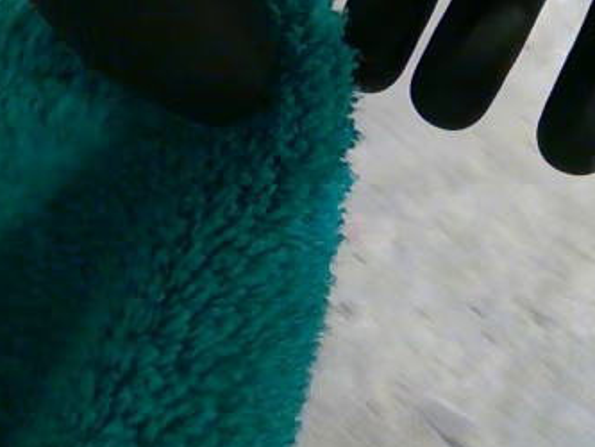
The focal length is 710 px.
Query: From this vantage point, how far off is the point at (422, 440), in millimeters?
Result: Roughly 524 millimeters from the viewpoint.
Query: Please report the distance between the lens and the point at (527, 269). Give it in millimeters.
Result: 573 millimeters from the camera.
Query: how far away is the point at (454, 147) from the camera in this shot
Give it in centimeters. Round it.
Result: Looks like 61 centimeters.
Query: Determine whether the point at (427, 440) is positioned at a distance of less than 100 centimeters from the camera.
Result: Yes
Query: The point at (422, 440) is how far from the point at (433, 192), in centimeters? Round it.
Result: About 20 centimeters apart.
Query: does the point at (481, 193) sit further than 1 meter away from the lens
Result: No
